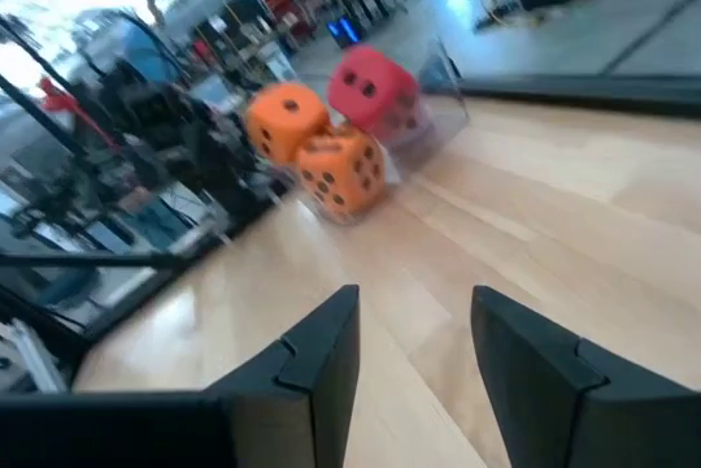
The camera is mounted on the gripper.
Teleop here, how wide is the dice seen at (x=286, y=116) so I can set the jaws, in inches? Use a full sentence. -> The breadth of the dice seen at (x=286, y=116) is about 4.1 inches.
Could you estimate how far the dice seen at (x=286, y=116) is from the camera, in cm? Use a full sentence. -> The distance between the lens and the dice seen at (x=286, y=116) is 50.5 centimetres.
